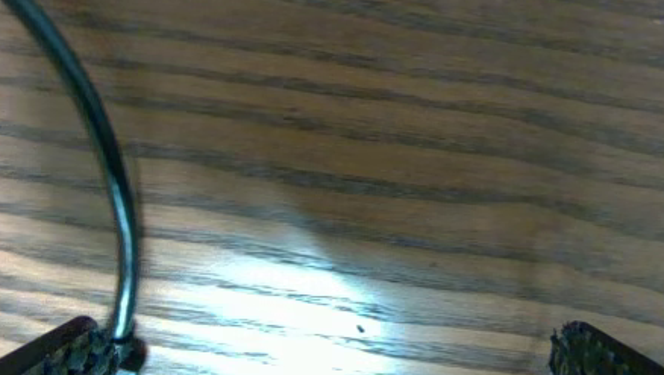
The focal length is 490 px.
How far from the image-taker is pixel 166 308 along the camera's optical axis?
0.394ft

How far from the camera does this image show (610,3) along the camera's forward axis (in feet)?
0.341

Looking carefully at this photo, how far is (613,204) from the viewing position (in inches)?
4.54

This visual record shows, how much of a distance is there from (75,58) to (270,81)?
0.138ft

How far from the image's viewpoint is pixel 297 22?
0.341ft

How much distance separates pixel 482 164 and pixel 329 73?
4.1cm

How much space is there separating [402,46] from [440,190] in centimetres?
3.4

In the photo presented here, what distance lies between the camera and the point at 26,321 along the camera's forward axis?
12.0cm

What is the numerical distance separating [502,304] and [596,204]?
0.033 m

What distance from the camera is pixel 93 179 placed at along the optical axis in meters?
0.112

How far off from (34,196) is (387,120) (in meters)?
0.082

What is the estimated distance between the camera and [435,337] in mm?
123

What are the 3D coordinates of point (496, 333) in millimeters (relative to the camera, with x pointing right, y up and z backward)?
(41, -36, -124)

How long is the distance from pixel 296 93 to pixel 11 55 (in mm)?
62

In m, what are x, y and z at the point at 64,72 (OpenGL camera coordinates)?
(-0.057, 0.025, -0.104)

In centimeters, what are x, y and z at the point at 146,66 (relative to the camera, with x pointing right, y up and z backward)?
(-4.0, 2.6, -10.6)

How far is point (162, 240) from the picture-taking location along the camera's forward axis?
0.116 m

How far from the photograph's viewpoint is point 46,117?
10.8cm
